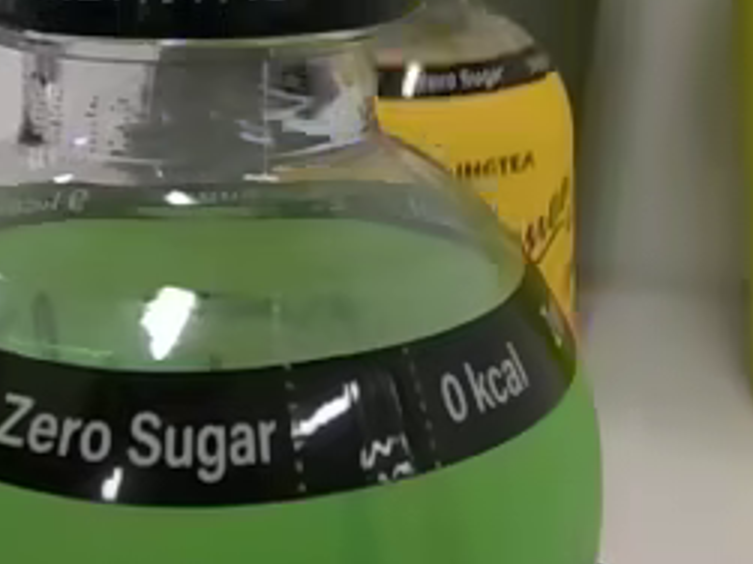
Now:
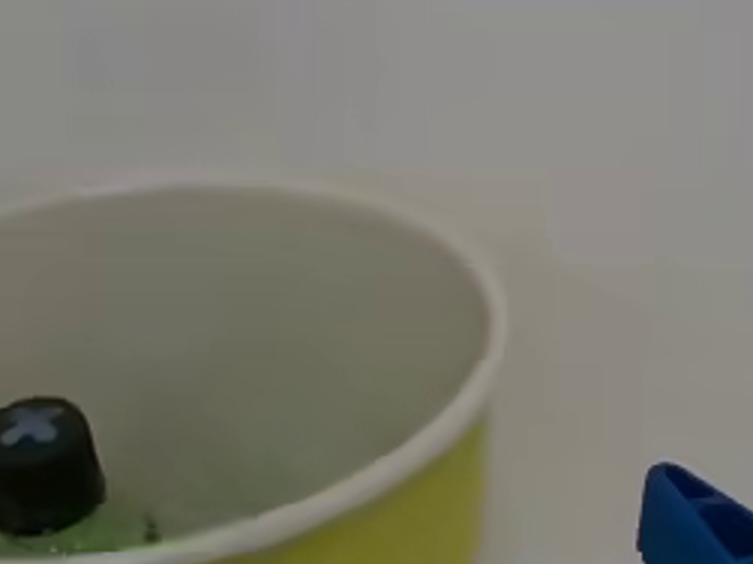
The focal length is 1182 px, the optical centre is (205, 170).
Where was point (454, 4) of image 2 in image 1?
out of view
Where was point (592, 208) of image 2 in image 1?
out of view
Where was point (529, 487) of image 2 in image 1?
out of view
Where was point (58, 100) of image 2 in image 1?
out of view
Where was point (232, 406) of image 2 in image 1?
out of view
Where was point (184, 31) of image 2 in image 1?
out of view
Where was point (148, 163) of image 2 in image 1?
out of view
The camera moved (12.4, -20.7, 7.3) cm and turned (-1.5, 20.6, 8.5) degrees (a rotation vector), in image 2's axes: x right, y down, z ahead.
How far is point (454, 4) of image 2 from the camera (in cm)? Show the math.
Same point in image 1: out of view, so can't triangulate
Depth ≈ 36.6 cm
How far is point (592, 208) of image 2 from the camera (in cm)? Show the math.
Same point in image 1: out of view, so can't triangulate
Depth ≈ 38.6 cm
